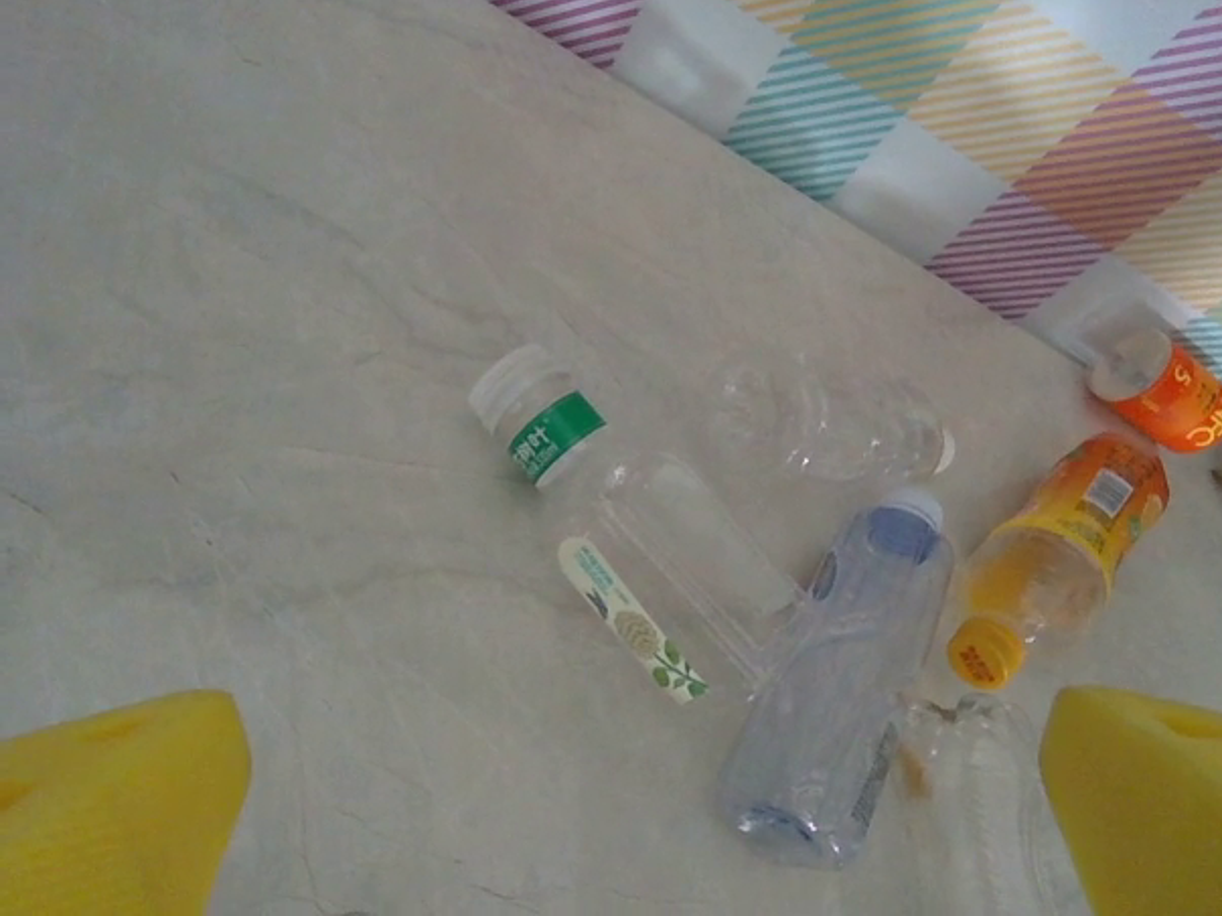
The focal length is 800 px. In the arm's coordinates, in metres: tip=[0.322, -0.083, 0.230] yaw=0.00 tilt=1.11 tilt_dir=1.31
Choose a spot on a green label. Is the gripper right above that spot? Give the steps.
Green label: at (556, 434)
Going straight down, the gripper lands at: (334, 877)
Gap right in the image ≈ 0.046 m
Gap up in the image ≈ 0.150 m
Image right, in the arm's axes = (cos(yaw), sin(yaw)) = (cos(0.00), sin(0.00)) = (1.000, 0.000)
Image up, in the arm's axes = (-sin(yaw), cos(yaw)) = (0.000, 1.000)
Move = gap right × image right + gap up × image up = 0.046 × (1.000, 0.000) + 0.150 × (0.000, 1.000) = (0.046, 0.150) m
New position = tip + move = (0.322, -0.083) + (0.046, 0.150) = (0.368, 0.067) m
Distance to move = √(0.046² + 0.150²) = 0.157 m
Lined up (within 0.02 m)? 0.157 ≥ 0.02, so no
